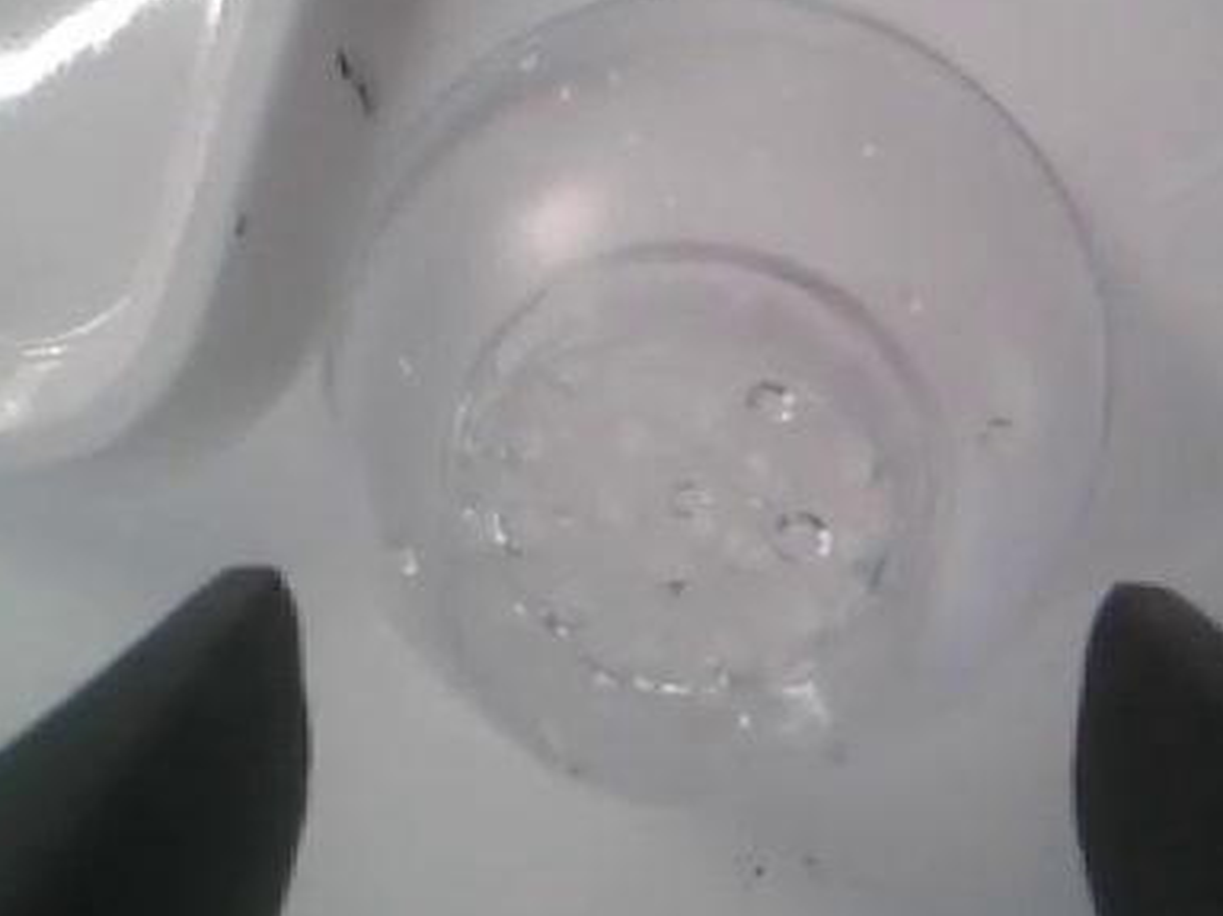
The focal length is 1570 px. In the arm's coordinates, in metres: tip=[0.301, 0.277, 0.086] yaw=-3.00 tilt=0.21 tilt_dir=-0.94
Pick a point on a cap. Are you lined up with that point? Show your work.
Cap: at (726, 390)
Going straight down, the gripper lands at: (735, 514)
Gap right in the image ≈ -0.002 m
Gap up in the image ≈ 0.014 m
Image right, in the arm's axes = (cos(yaw), sin(yaw)) = (cos(-3.00), sin(-3.00)) = (-0.990, -0.141)
Image up, in the arm's axes = (-sin(yaw), cos(yaw)) = (0.141, -0.990)
Move = gap right · image right + gap up · image up = -0.002 · (-0.990, -0.141) + 0.014 · (0.141, -0.990) = (0.004, -0.014) m
Goal = tip + move = (0.301, 0.277) + (0.004, -0.014) = (0.305, 0.263) m
Length of the move = √(0.004² + (-0.014)²) = 0.015 m
Lined up (within 0.02 m)? 0.015 < 0.02, so yes
